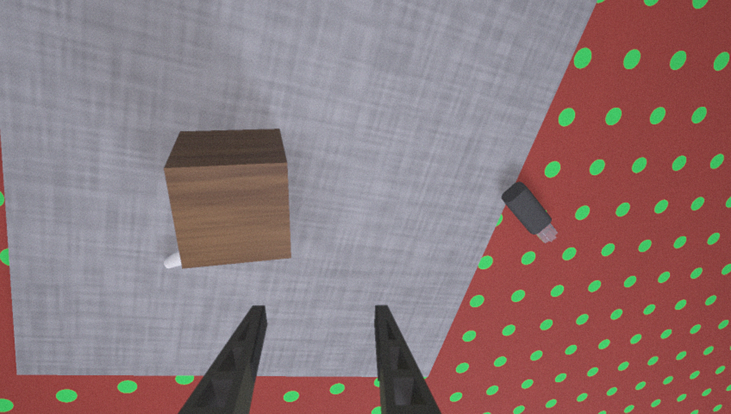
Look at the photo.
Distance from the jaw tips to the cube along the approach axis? roughly 51 mm
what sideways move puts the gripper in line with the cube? 42 mm left
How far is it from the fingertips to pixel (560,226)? roughly 229 mm
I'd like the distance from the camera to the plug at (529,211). roughly 287 mm
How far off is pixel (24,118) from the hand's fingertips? roughly 171 mm
